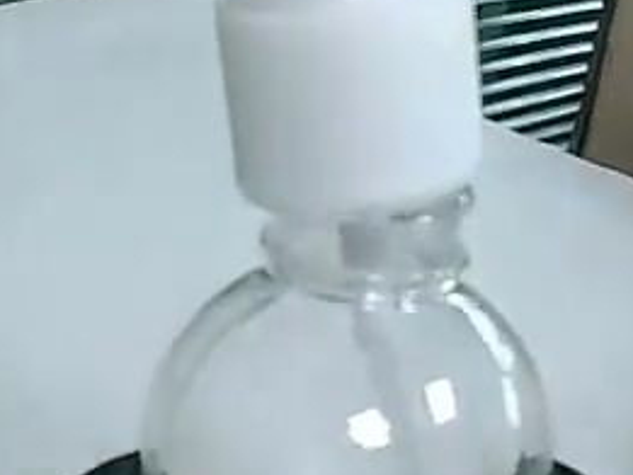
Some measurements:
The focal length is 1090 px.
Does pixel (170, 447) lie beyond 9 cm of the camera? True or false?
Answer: true
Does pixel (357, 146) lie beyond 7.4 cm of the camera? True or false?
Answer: true
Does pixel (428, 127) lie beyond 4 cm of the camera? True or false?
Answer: true
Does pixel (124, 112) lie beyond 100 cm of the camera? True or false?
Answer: false
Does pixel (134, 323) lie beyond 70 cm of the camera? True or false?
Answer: false
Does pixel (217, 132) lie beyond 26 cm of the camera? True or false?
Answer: true
